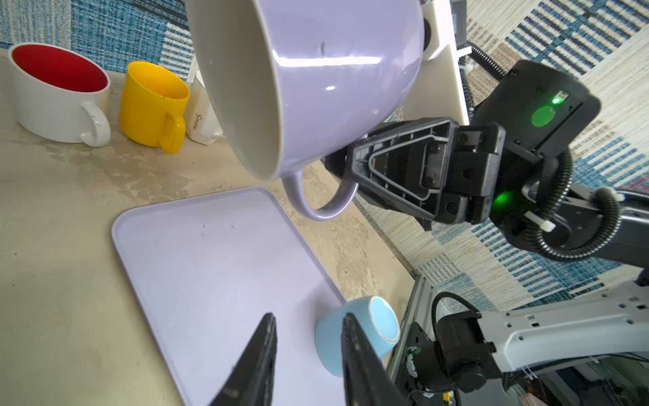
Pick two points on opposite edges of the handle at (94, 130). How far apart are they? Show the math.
Actual size ≈ 5.1 cm
Opposite edges: (94, 146), (96, 105)
Apparent size = √((96 − 94)² + (146 − 105)²) = 41 px
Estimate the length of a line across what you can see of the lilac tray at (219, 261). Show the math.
Actual size ≈ 27.3 cm
Opposite edges: (157, 341), (324, 269)
Apparent size = √((324 − 157)² + (341 − 269)²) = 182 px
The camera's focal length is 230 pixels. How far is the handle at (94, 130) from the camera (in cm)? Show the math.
Depth = focal length × actual size / apparent size = 230 × 5.1 / 41 = 28.6 cm
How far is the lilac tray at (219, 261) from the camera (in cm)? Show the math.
Depth = focal length × actual size / apparent size = 230 × 27.3 / 182 = 34.5 cm
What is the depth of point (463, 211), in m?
0.156
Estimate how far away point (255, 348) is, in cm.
7.1
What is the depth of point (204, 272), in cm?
30.8
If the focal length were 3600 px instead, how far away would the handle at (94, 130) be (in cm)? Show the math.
Depth = focal length × actual size / apparent size = 3600 × 5.1 / 41 = 447.8 cm
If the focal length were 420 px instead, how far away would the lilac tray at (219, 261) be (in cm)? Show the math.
Depth = focal length × actual size / apparent size = 420 × 27.3 / 182 = 63.0 cm
